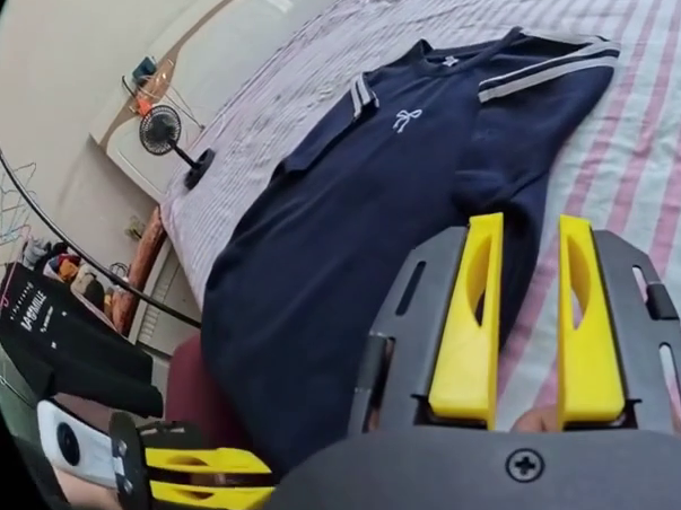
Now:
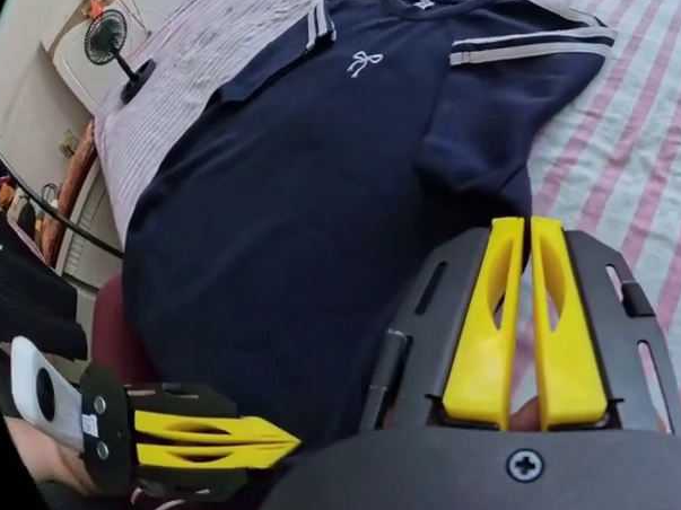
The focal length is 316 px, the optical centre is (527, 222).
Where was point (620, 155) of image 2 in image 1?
[642, 147]
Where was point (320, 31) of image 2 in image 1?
[364, 100]
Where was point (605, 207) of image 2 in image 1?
[635, 193]
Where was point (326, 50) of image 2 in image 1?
[373, 115]
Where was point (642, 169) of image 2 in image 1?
[665, 155]
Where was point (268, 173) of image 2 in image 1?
[333, 222]
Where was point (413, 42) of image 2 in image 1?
[446, 93]
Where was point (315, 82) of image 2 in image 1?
[366, 143]
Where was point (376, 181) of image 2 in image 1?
[428, 211]
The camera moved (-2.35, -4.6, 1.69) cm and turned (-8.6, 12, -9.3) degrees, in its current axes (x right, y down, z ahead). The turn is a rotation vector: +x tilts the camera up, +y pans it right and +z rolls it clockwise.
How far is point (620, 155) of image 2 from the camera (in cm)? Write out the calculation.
Match in image 1: (642, 147)
Lens distortion: small
Without the rotation = (642, 147) rotated by (8.6, -12, 9.3) degrees = (589, 115)
Shift in y = 115 - 155 = -40 px
Pixels from centre = 115 - 222 = -107 px
Depth = (focal length * move down - pixels from centre * move ahead) / shift = (316 * (-4.6) - (-107) * 1.69) / (-40) = (-1453.6 - (-180.83)) / (-40) = -1272.77 / (-40) = 31.8 cm
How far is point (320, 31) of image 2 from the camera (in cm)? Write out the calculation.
Match in image 1: (364, 100)
Lens distortion: too large to triangulate
Estimated depth: about 41.6 cm
